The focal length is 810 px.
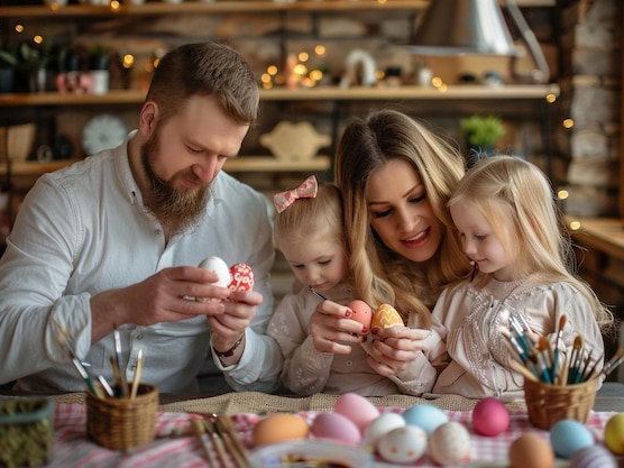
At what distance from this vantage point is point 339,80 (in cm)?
475

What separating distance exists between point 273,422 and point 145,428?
0.71 feet

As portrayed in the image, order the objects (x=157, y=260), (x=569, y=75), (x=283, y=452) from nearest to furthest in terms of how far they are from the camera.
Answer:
(x=283, y=452)
(x=157, y=260)
(x=569, y=75)

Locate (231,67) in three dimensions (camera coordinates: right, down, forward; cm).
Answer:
(-20, -42, 204)

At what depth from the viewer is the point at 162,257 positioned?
7.05 ft

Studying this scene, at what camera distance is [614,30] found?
390cm

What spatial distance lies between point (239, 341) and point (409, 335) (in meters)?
0.43

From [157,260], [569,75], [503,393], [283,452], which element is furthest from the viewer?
[569,75]

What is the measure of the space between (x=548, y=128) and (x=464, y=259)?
286cm

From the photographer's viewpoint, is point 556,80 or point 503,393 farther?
point 556,80

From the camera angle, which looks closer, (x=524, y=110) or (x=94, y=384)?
(x=94, y=384)

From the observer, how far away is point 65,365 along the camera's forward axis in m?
2.13

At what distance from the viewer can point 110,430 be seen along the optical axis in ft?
4.40

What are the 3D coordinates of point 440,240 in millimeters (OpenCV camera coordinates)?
(331, 17, 2086)

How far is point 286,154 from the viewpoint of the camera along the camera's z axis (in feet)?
15.4

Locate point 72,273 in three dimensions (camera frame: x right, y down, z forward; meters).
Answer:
(-0.62, 0.10, 2.11)

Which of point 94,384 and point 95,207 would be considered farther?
point 95,207

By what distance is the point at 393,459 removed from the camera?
1.29 meters

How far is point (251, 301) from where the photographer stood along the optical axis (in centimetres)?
176

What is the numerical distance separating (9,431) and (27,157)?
3.82m

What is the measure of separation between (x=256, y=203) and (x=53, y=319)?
2.59ft

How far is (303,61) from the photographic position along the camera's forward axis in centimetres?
483

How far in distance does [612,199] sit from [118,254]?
274 cm
